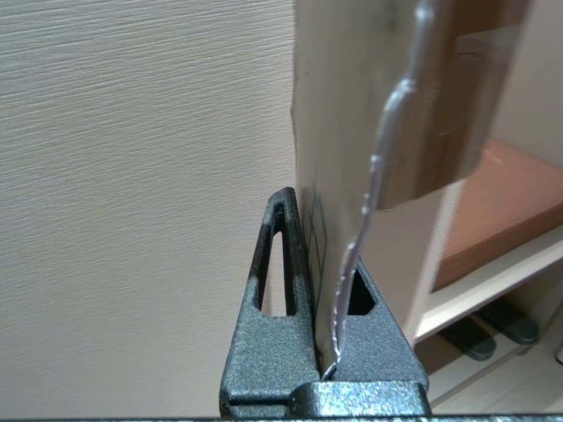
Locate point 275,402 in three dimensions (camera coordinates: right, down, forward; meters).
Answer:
(-0.001, 0.036, 0.071)

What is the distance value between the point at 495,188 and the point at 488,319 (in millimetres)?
444

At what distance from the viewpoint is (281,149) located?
0.550ft

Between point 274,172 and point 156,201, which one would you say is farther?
point 274,172

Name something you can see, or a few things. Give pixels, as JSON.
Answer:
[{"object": "sign", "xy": [340, 146]}]

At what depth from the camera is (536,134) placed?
0.862 m

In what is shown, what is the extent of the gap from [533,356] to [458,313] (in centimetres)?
59.5

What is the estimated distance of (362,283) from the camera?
9.5 cm

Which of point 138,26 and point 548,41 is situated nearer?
point 138,26

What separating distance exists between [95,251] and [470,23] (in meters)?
0.173

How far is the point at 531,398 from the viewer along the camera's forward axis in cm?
96.8

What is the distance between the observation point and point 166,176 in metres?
0.146

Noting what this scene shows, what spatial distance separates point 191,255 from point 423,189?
4.73 inches

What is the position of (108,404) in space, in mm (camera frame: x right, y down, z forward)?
(-90, 101, 193)

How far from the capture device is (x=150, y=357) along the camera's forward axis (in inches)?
7.55

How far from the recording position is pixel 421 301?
1.073ft

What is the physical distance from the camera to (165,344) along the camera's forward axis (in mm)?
192

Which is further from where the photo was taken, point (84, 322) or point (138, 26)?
point (84, 322)
